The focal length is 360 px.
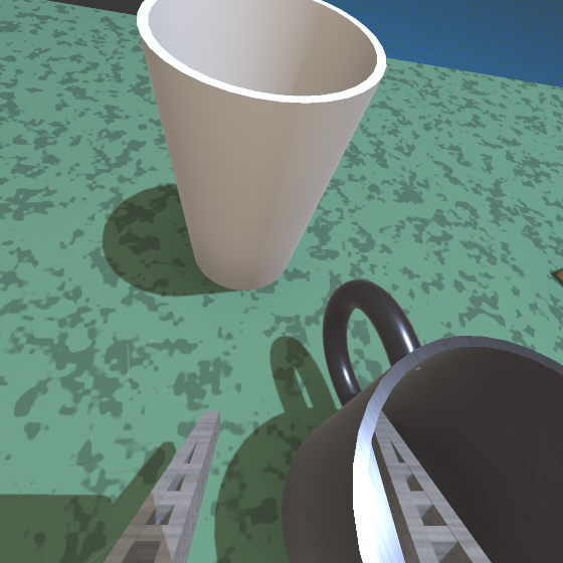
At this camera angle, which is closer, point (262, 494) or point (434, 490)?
point (434, 490)

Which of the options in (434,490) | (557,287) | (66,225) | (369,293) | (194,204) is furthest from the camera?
(557,287)

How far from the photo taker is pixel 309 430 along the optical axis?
0.495 ft

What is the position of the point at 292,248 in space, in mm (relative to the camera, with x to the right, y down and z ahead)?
(5, -15, 166)

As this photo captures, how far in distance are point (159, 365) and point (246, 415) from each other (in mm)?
44

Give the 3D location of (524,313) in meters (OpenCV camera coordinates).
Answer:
(0.141, 0.018, 0.206)

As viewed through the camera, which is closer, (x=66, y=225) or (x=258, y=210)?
(x=258, y=210)

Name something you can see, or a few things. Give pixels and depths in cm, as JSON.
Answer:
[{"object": "mug", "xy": [450, 424], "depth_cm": 13.3}, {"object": "cup", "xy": [252, 138], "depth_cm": 9.8}]

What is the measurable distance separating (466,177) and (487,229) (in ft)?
0.173

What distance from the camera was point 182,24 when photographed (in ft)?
0.398

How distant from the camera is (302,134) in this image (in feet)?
0.323

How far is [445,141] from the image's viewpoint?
292mm

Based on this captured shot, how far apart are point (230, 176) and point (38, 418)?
0.389 feet

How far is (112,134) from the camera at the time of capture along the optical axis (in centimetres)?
23.1

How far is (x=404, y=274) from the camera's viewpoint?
207 millimetres

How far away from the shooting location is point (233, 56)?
0.142 meters

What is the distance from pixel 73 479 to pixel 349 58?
18.1cm

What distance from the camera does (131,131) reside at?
236 millimetres
